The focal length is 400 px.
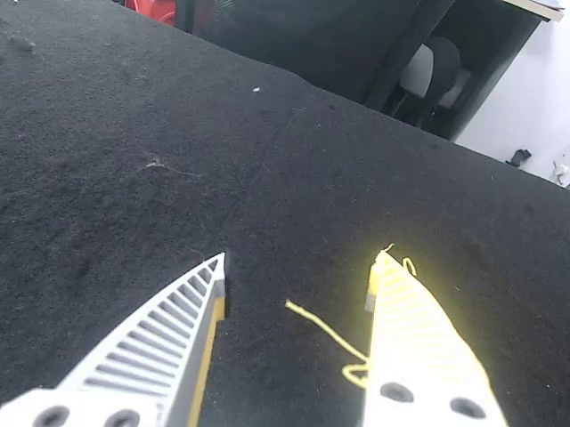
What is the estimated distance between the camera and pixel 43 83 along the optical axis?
12.41 inches

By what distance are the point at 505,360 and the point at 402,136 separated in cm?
22.6

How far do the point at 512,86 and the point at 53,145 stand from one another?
1906 mm

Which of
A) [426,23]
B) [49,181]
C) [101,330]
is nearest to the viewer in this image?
[101,330]

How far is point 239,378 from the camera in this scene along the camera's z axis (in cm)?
20.1

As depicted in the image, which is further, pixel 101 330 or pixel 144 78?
pixel 144 78

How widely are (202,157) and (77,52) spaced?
0.16m

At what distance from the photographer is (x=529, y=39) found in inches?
63.02

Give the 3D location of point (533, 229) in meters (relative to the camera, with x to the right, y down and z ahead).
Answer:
(0.225, 0.017, 0.354)

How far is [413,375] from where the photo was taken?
0.08 m

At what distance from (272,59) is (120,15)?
349 millimetres

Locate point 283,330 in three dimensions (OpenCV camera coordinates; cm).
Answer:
(0.5, 6.7, 22.5)

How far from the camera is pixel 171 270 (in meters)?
0.23

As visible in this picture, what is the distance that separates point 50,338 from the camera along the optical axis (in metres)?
0.19

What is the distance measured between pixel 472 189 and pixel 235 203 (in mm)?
227

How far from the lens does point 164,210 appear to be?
259 millimetres

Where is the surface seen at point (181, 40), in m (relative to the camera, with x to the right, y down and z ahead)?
(-0.094, -0.172, 0.415)

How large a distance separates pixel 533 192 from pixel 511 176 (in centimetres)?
2.5

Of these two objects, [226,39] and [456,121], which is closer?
[226,39]

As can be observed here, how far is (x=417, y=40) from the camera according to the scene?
651 mm

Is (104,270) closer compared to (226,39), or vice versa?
(104,270)

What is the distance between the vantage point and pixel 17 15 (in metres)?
0.38

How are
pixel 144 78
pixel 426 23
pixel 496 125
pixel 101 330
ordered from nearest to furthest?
1. pixel 101 330
2. pixel 144 78
3. pixel 426 23
4. pixel 496 125
